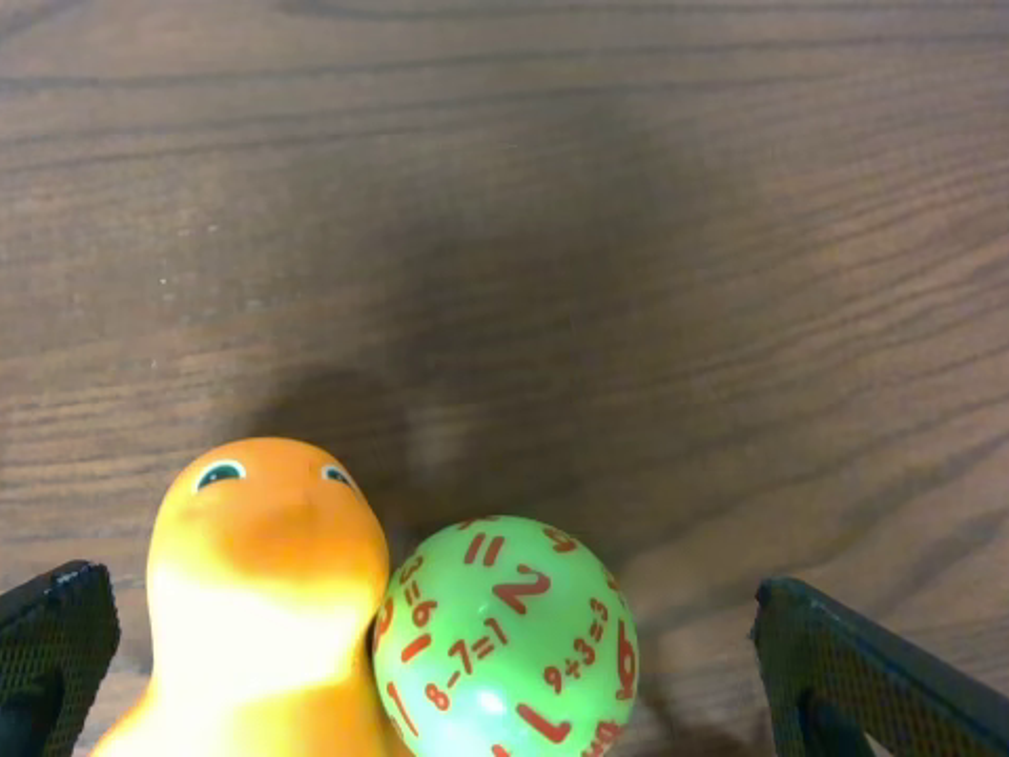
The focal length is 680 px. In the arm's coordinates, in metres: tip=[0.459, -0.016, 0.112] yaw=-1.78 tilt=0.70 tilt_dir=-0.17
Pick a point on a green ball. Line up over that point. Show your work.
Green ball: at (507, 663)
Where the gripper would land: (437, 602)
Error right in the picture ≈ 0.015 m
Error up in the picture ≈ -0.011 m
Picture right, in the arm's axes = (cos(yaw), sin(yaw)) = (cos(-1.78), sin(-1.78)) = (-0.208, -0.978)
Picture up, in the arm's axes = (-sin(yaw), cos(yaw)) = (0.978, -0.208)
Move = error right * picture right + error up * picture up = 0.015 * (-0.208, -0.978) + (-0.011) * (0.978, -0.208) = (-0.014, -0.012) m
Goal = tip + move = (0.459, -0.016) + (-0.014, -0.012) = (0.445, -0.028) m
Distance to move = sqrt((-0.014)^2 + (-0.012)^2) = 0.018 m
Already lined up (within 0.02 m)? 0.018 < 0.02, so yes
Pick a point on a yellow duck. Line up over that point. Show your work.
Yellow duck: at (270, 549)
Where the gripper would land: (437, 602)
Error right in the picture ≈ -0.038 m
Error up in the picture ≈ 0.011 m
Picture right, in the arm's axes = (cos(yaw), sin(yaw)) = (cos(-1.78), sin(-1.78)) = (-0.208, -0.978)
Picture up, in the arm's axes = (-sin(yaw), cos(yaw)) = (0.978, -0.208)
Move = error right * picture right + error up * picture up = -0.038 * (-0.208, -0.978) + 0.011 * (0.978, -0.208) = (0.019, 0.035) m
Goal = tip + move = (0.459, -0.016) + (0.019, 0.035) = (0.478, 0.019) m
Distance to move = sqrt(0.019^2 + 0.035^2) = 0.040 m
Already lined up (within 0.02 m)? 0.040 >= 0.02, so no
